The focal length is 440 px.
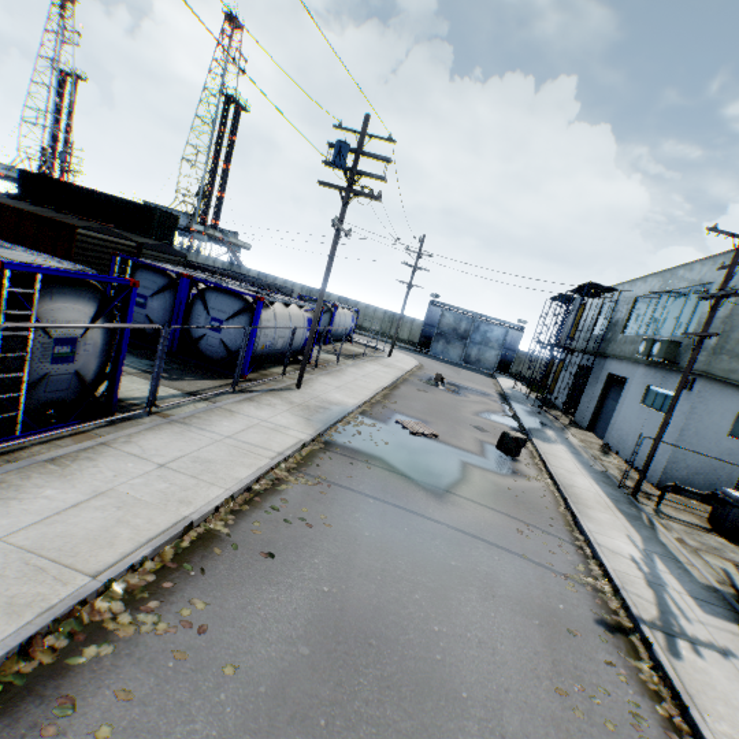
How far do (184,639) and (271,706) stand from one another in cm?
128

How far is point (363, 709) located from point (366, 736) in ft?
0.99

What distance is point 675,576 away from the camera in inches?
372

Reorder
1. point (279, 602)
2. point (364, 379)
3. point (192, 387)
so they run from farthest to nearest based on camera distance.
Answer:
point (364, 379) > point (192, 387) > point (279, 602)

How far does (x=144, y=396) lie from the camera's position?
11699mm

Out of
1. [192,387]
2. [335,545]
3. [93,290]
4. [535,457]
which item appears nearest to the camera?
[335,545]

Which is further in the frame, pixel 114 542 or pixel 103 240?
pixel 103 240

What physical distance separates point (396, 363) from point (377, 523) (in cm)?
2504

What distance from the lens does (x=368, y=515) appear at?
8.95 metres

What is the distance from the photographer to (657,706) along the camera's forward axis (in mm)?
5626

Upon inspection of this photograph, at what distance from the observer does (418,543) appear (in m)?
8.32

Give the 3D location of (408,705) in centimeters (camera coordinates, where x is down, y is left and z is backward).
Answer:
(383, -45, -476)

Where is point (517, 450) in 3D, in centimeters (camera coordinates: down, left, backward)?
(323, -584, -1670)

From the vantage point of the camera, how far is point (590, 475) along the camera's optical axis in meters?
16.4

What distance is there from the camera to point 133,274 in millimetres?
16929

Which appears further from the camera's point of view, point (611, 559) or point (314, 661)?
point (611, 559)

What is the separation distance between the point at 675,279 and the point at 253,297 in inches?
795

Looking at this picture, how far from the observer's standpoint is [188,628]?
508 cm

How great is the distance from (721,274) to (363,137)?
1512cm

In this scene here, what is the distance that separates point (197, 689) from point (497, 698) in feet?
11.6

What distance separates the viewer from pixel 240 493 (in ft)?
27.1

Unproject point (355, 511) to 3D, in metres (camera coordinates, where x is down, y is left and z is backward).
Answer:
(2.97, 0.28, -8.97)
